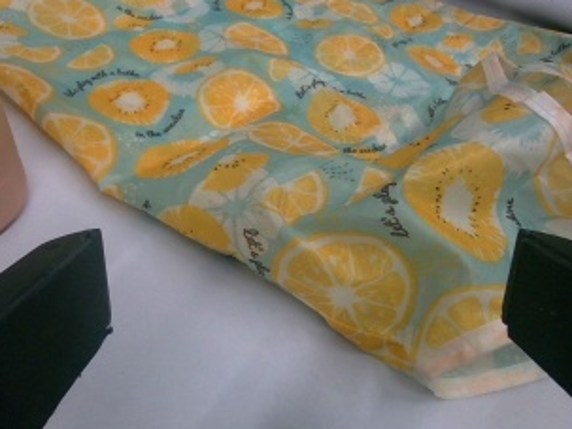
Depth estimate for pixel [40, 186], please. 19.0 cm.
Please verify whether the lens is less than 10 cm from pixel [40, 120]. No.
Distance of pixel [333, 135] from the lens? 23.2 cm.
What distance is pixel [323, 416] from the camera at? 14.5 cm.
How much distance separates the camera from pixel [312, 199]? 17.1 cm.
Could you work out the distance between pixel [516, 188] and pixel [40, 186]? 21.2 cm.
